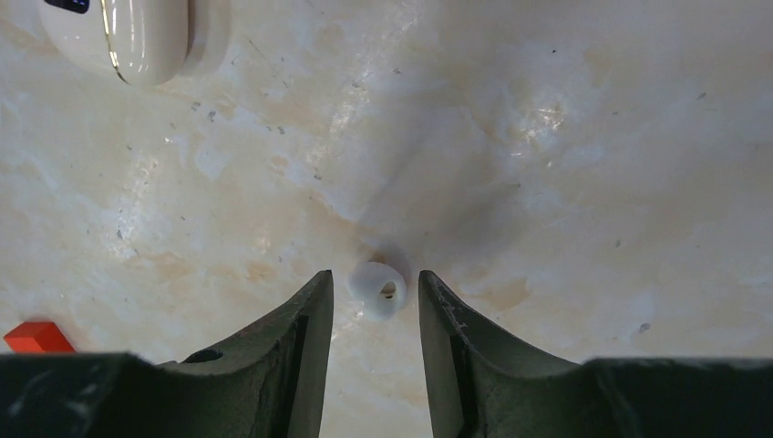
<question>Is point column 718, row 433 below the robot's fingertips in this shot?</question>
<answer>Yes.</answer>
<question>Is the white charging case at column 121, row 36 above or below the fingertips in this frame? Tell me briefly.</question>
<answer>In the frame, the white charging case at column 121, row 36 is above the fingertips.</answer>
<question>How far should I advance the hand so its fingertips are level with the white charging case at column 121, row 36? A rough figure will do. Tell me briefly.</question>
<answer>Roughly 0.04 m ahead of the tips.</answer>
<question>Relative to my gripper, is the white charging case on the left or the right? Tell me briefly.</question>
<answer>The white charging case? left.</answer>
